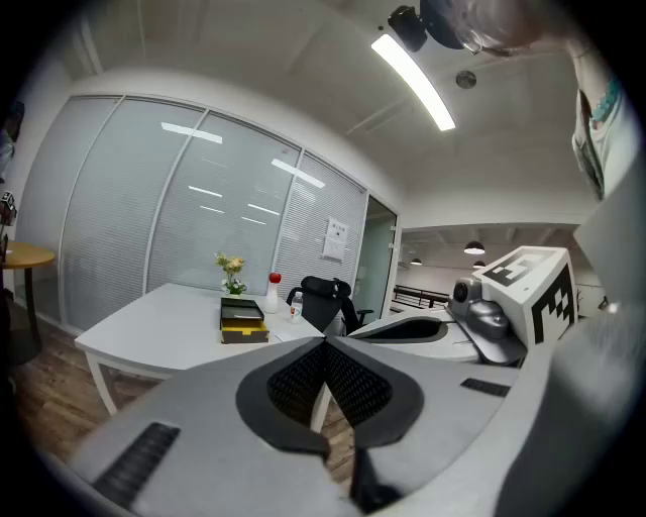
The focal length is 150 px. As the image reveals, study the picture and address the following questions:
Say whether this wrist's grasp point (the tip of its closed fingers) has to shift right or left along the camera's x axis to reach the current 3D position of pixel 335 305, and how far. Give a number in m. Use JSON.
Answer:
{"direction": "right", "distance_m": 0.074}

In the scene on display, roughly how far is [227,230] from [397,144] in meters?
3.11

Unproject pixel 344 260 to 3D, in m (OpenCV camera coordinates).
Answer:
(0.254, 0.007, 1.977)

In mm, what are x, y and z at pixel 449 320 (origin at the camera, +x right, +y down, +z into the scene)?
(112, 55, 109)

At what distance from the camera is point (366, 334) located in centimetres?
12.7

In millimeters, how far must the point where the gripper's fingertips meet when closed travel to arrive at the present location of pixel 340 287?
1292

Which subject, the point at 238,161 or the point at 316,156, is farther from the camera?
the point at 316,156

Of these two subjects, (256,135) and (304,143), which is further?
(304,143)

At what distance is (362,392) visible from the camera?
0.197 feet

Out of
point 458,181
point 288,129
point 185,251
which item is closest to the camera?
point 185,251

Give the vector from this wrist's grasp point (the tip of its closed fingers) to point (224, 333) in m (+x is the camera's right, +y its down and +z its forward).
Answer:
(-0.393, 0.231, 0.377)

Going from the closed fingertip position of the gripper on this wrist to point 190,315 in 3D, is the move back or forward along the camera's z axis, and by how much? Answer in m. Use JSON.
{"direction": "forward", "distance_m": 0.479}

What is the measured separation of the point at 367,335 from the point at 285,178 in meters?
1.70

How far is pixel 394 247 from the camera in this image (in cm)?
262.5

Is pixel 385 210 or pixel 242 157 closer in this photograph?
pixel 242 157

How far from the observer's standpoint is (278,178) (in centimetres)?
142.5

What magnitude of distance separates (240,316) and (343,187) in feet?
6.25

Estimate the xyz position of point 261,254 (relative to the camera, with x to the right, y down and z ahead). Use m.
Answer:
(-0.604, -0.043, 1.389)

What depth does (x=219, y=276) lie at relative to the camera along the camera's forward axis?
1.18 m

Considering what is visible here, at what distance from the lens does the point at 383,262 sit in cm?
271.6

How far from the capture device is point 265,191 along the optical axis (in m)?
1.37

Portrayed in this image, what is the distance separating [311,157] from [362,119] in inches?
53.39

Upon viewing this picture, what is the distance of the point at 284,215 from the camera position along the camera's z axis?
1472mm

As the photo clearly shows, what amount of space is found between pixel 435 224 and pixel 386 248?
3.195 feet

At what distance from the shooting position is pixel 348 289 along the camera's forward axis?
4.717 feet

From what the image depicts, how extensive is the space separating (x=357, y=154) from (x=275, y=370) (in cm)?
261.3

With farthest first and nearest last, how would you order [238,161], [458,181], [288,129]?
[458,181]
[288,129]
[238,161]
